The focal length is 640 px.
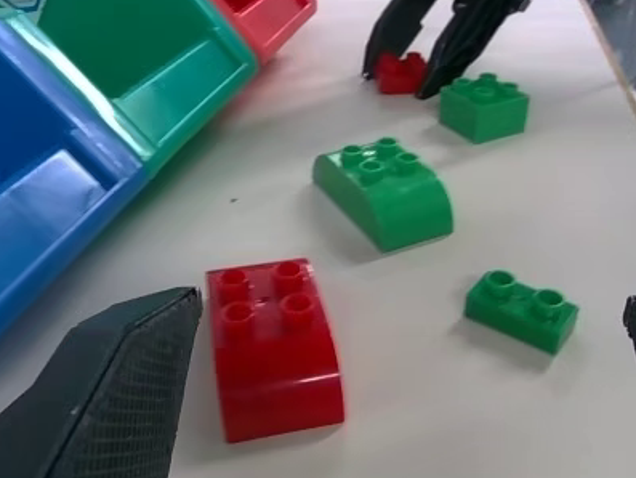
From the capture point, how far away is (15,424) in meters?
0.065

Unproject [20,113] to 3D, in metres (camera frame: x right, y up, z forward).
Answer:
(-0.099, 0.042, 0.221)

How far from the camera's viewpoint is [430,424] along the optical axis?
0.164 m

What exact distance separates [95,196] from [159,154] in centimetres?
3.8

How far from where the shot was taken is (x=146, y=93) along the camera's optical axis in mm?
254

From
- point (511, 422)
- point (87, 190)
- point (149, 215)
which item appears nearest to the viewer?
point (511, 422)

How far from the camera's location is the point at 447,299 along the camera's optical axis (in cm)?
20.9

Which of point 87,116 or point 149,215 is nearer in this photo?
point 87,116

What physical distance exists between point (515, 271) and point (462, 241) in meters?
0.026

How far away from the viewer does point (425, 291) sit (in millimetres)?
213

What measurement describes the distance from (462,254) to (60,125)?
14.5 centimetres

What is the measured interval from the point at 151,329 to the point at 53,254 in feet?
0.392

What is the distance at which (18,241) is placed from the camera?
0.182 meters

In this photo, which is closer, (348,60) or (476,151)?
(476,151)

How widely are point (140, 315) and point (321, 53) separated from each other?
37.7 centimetres

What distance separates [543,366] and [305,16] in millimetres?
285

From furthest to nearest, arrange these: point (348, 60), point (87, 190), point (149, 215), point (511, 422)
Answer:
point (348, 60), point (149, 215), point (87, 190), point (511, 422)

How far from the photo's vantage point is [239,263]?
23.3 centimetres

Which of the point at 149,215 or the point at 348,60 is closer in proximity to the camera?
the point at 149,215

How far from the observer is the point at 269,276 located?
193mm

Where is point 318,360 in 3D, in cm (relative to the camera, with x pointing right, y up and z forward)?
(0.0, -3.2, 16.4)

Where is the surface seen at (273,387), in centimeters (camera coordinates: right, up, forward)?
(-1.1, -3.8, 16.1)

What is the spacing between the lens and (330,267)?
0.751 feet
